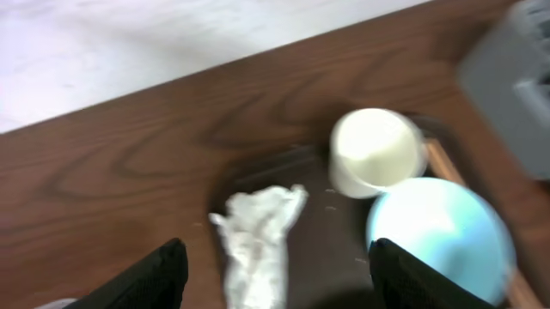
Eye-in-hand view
Looking at the surface at [459, 183] and the surface at [332, 89], the camera sits closer to the surface at [459, 183].
The distance from the camera to the surface at [66, 223] is 31.5 cm.
From where the picture was taken, the surface at [203, 105] is about 36.8 cm away.
